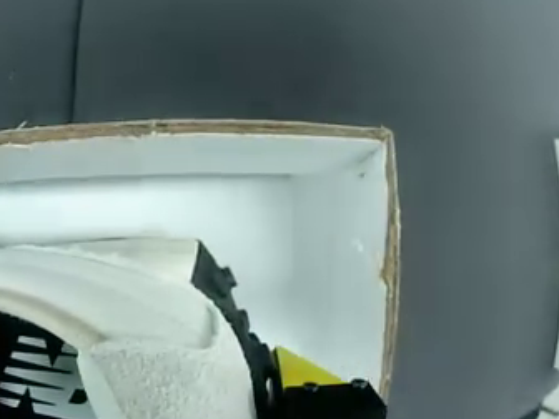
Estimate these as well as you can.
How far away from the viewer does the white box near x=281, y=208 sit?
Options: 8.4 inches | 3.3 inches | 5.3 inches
8.4 inches
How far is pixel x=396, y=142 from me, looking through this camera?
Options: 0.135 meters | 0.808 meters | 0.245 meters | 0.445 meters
0.245 meters
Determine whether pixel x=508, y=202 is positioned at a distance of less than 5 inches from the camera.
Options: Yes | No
No
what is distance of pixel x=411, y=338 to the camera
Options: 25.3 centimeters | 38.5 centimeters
25.3 centimeters
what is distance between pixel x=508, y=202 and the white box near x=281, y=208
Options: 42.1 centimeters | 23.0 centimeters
23.0 centimeters
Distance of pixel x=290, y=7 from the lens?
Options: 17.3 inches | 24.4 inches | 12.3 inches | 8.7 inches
8.7 inches
